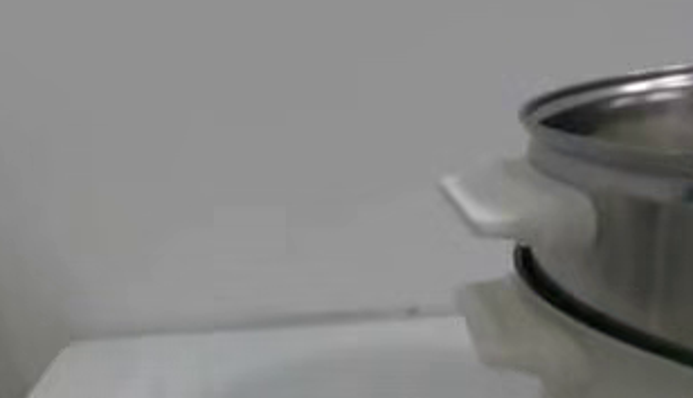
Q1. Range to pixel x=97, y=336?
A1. About 68.9 cm.

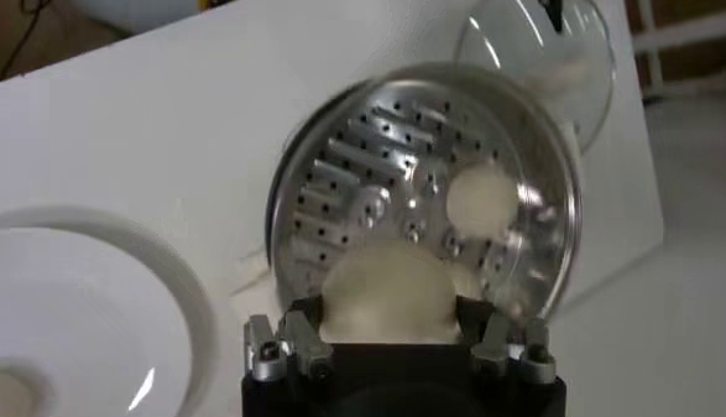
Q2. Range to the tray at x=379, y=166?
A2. About 39.6 cm.

